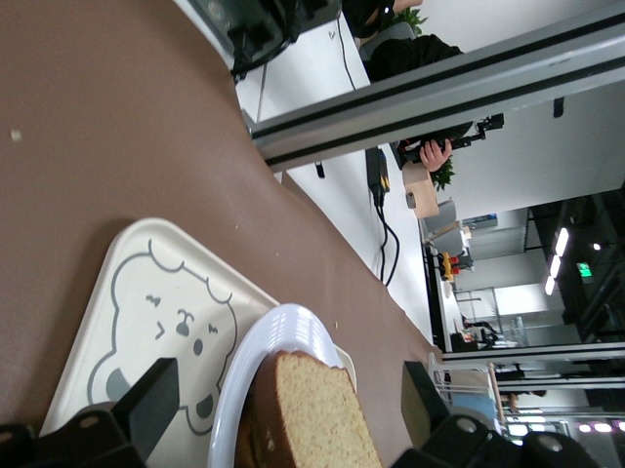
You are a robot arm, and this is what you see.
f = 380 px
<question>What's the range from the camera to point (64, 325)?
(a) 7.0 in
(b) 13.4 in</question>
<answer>(a)</answer>
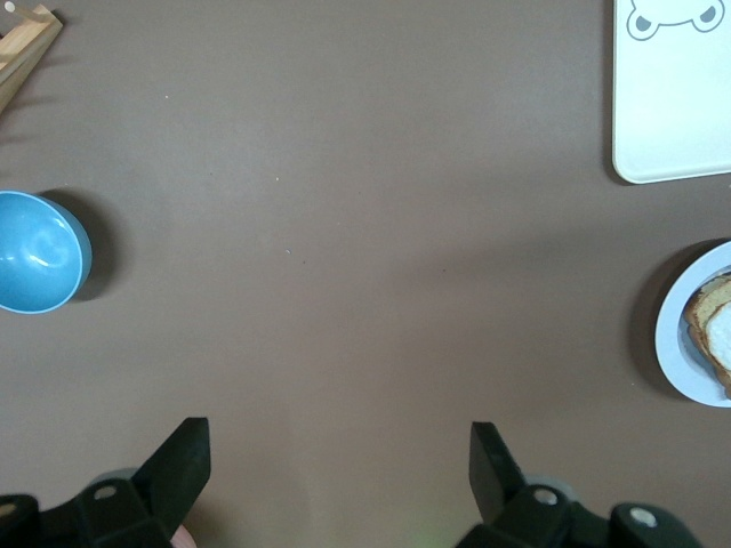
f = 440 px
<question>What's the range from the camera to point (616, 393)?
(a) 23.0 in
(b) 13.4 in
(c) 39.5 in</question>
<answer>(a)</answer>
